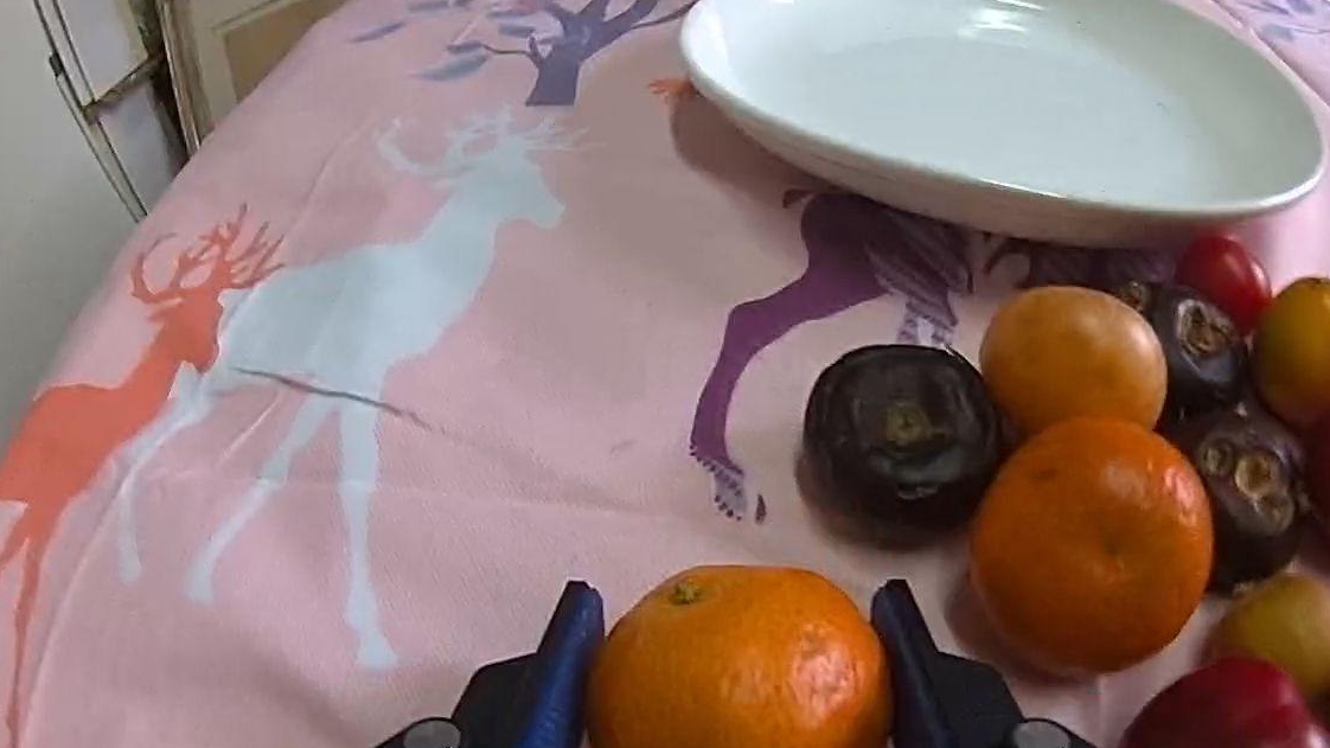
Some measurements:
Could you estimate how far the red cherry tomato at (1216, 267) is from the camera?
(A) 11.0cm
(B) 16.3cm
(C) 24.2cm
B
